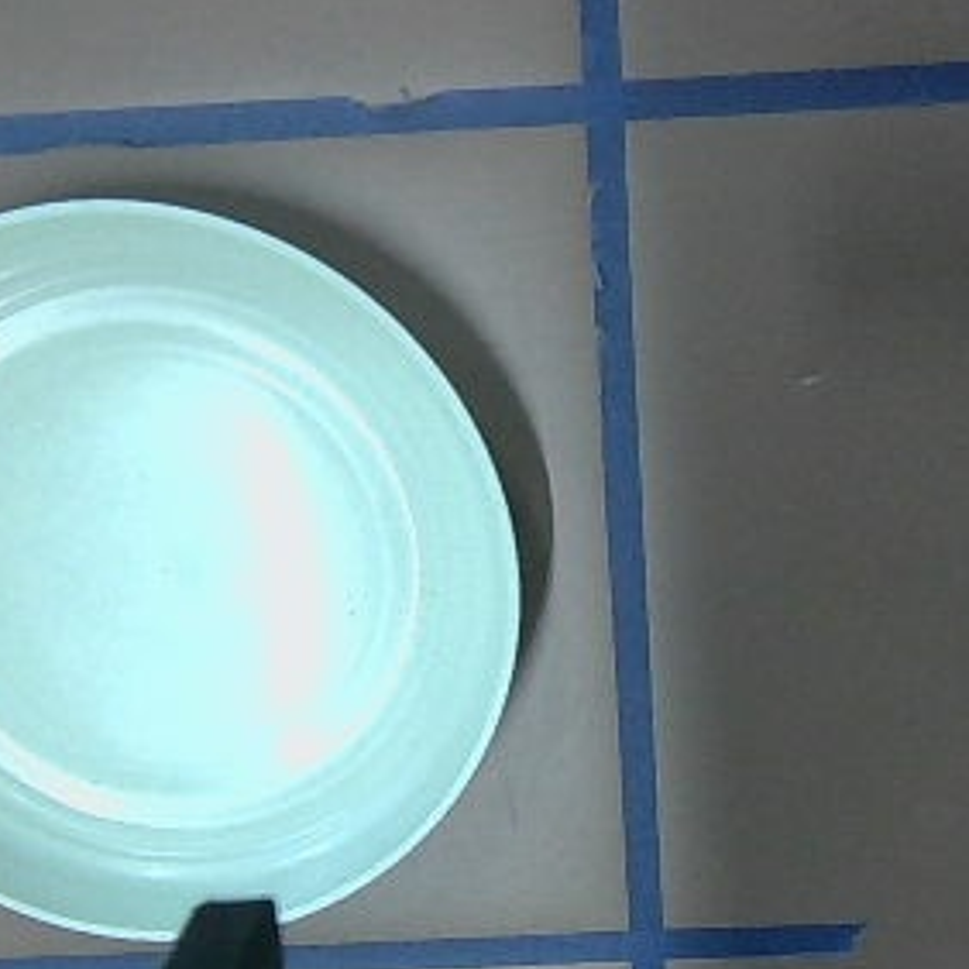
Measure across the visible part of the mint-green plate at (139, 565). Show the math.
Physical size ≈ 20.0 cm
Opposite edges: (139, 204), (139, 939)
Size in pixels = 939 − 204 = 735 px
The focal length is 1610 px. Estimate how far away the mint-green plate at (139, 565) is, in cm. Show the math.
Distance = focal length × physical size / size in pixels = 1610 × 20.0 / 735 = 43.8 cm
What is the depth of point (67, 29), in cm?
40.1
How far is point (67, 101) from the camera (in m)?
0.406
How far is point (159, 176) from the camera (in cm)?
41.0
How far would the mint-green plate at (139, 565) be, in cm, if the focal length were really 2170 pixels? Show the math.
Distance = focal length × physical size / size in pixels = 2170 × 20.0 / 735 = 59.0 cm
